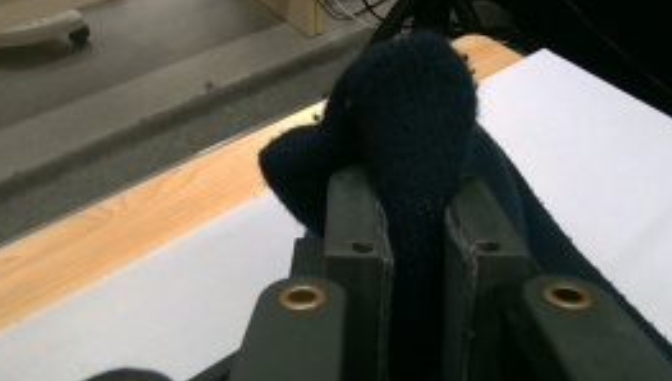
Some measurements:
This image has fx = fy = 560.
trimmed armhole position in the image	not found
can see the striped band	false
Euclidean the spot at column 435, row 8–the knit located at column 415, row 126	5 ft
